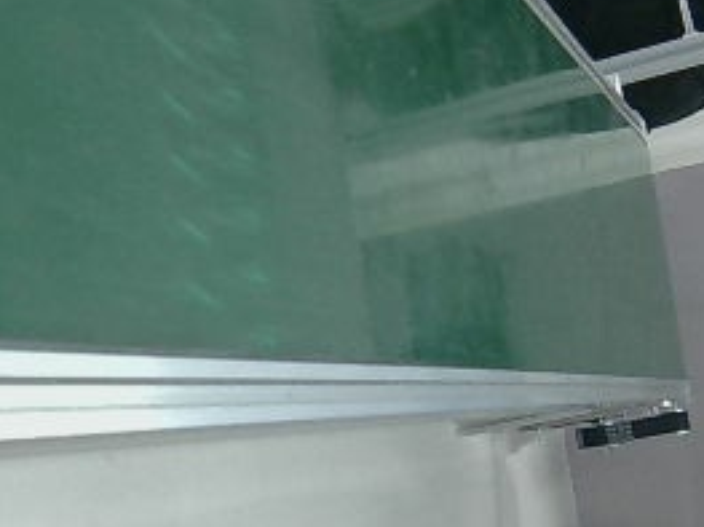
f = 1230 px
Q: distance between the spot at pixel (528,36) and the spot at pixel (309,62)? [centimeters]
40.5
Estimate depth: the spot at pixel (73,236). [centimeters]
26.9
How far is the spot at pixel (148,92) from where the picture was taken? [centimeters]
31.4
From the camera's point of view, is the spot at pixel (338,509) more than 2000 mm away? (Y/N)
N.
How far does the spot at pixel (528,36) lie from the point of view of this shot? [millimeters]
801
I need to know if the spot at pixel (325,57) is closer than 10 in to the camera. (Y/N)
N.
